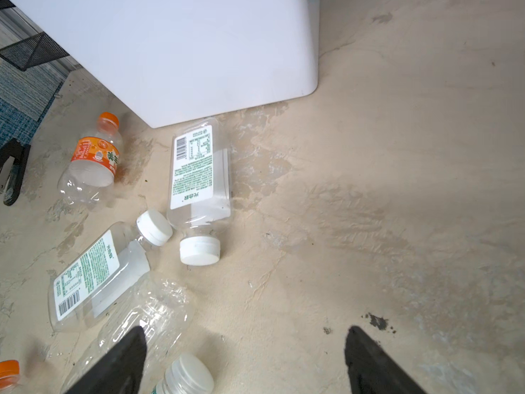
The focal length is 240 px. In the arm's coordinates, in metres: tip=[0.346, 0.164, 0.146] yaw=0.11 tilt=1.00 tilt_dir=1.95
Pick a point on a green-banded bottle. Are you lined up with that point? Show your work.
Green-banded bottle: pixel (177, 389)
Spot straight below the gripper: (305, 343)
Gap right in the image: about -0.097 m
Gap up in the image: about -0.030 m
Image right, in the arm's axes = (cos(yaw), sin(yaw)) = (cos(0.11), sin(0.11)) = (0.994, 0.110)
Image up, in the arm's axes = (-sin(yaw), cos(yaw)) = (-0.110, 0.994)
Move = gap right * image right + gap up * image up = -0.097 * (0.994, 0.110) + (-0.030) * (-0.110, 0.994) = (-0.093, -0.040) m
Target = tip + move = (0.346, 0.164) + (-0.093, -0.040) = (0.253, 0.124) m
Length of the move = sqrt((-0.093)^2 + (-0.040)^2) = 0.101 m
Lined up (within 0.02 m)? 0.101 >= 0.02, so no
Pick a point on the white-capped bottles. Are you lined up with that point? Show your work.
White-capped bottles: pixel (199, 174)
Spot straight below the gripper: (305, 343)
Gap right in the image: about -0.085 m
Gap up in the image: about 0.151 m
Image right, in the arm's axes = (cos(yaw), sin(yaw)) = (cos(0.11), sin(0.11)) = (0.994, 0.110)
Image up, in the arm's axes = (-sin(yaw), cos(yaw)) = (-0.110, 0.994)
Move = gap right * image right + gap up * image up = -0.085 * (0.994, 0.110) + 0.151 * (-0.110, 0.994) = (-0.101, 0.141) m
Target = tip + move = (0.346, 0.164) + (-0.101, 0.141) = (0.245, 0.305) m
Length of the move = sqrt((-0.101)^2 + 0.141^2) = 0.173 m
Lined up (within 0.02 m)? 0.173 >= 0.02, so no
